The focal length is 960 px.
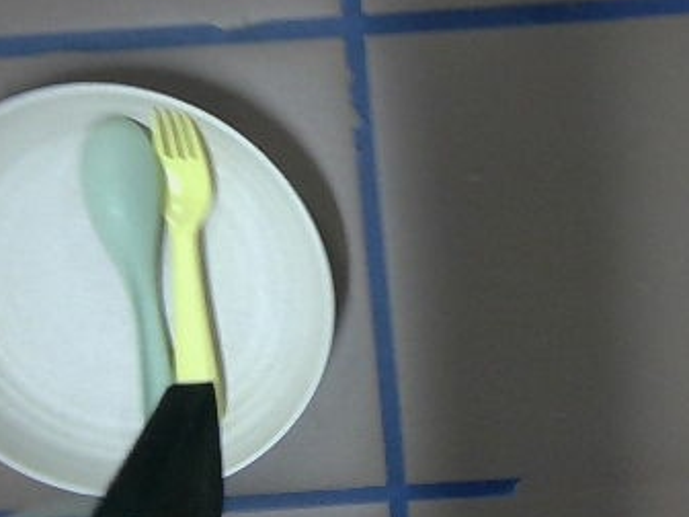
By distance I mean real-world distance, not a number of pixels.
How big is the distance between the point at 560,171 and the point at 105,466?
0.27 meters

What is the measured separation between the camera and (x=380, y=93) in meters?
0.44

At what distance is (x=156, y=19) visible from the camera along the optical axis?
440 millimetres

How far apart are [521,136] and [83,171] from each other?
0.670 ft

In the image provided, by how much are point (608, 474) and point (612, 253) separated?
0.12 meters

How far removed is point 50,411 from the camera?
50.8 centimetres

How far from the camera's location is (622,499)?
50.6 cm

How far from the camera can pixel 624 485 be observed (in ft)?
1.65

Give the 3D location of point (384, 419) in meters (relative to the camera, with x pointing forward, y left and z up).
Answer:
(0.500, -0.021, -0.081)

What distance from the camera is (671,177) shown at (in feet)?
1.47

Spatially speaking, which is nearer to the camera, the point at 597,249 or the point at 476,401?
the point at 597,249

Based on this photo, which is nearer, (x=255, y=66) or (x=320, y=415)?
(x=255, y=66)

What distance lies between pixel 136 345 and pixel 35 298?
5.3 cm

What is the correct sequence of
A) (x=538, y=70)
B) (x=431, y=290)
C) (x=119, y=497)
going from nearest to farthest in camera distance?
(x=119, y=497) < (x=538, y=70) < (x=431, y=290)

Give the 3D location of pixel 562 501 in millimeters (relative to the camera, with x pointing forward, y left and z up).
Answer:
(509, -115, -127)

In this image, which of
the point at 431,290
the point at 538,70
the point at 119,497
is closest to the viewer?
the point at 119,497

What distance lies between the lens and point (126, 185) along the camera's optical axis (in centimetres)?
45.0

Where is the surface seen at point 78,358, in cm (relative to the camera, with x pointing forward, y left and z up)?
(49.8, 13.1, -4.8)

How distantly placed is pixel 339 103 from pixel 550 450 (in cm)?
20.9

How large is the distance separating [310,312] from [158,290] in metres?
0.07

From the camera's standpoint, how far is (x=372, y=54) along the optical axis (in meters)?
0.44

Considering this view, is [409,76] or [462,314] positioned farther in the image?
[462,314]

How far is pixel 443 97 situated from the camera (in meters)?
0.44
